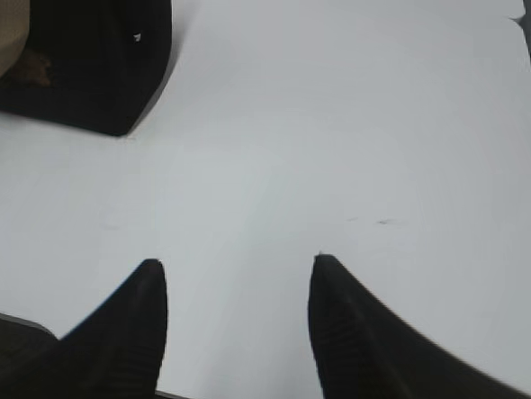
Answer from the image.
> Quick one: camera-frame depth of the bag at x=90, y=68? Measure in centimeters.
37.8 cm
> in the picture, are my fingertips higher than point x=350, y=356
yes
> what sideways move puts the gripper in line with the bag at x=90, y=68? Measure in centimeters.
12.2 cm left
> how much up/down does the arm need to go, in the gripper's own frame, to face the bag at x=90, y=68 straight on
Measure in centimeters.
1.9 cm up
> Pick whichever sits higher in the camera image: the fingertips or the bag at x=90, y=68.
the bag at x=90, y=68
